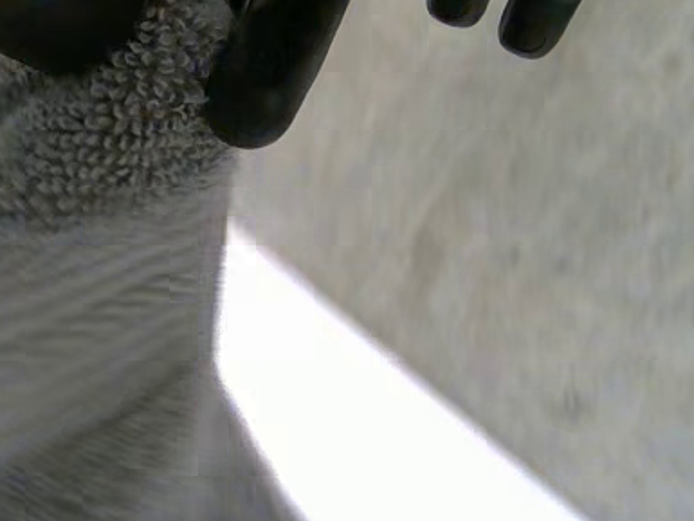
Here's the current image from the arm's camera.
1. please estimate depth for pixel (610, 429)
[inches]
25.4 in.
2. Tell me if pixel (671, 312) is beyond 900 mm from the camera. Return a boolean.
False
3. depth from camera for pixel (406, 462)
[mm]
574 mm.
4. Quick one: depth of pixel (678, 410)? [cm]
62.2 cm.
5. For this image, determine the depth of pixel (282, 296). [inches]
27.8 in.
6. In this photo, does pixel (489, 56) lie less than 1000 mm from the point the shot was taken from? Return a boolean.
True
